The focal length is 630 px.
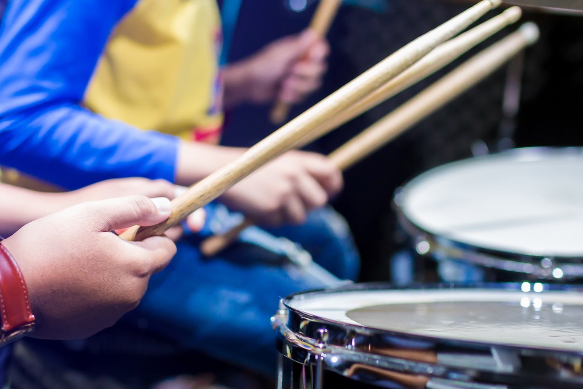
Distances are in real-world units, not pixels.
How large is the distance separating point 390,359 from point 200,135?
0.44 m

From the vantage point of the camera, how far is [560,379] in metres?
0.36

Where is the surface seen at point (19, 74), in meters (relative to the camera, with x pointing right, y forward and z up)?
(-0.23, 0.54, 0.10)

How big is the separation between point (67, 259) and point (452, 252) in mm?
568

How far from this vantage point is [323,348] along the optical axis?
1.42ft

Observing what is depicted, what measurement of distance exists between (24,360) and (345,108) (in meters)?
0.97

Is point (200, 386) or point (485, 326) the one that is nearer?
point (485, 326)

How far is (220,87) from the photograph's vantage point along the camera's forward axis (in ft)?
2.75

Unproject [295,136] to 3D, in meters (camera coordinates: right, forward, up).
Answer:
(0.00, 0.48, 0.04)

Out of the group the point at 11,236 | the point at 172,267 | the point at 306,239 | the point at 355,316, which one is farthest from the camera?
the point at 306,239

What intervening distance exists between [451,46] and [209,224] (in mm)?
343

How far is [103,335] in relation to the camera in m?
0.70

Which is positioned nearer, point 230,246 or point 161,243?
point 161,243

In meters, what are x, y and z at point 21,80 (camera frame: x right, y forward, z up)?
(-0.23, 0.54, 0.10)

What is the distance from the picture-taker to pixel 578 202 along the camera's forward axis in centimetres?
103

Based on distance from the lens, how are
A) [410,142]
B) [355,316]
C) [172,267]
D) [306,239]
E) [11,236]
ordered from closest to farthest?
[11,236], [355,316], [172,267], [306,239], [410,142]

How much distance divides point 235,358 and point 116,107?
1.07ft

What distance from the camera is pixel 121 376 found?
0.76m

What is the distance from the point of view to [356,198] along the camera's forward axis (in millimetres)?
1305

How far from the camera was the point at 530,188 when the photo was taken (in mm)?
1074

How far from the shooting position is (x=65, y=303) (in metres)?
0.43

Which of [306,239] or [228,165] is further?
[306,239]

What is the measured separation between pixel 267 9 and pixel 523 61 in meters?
0.80
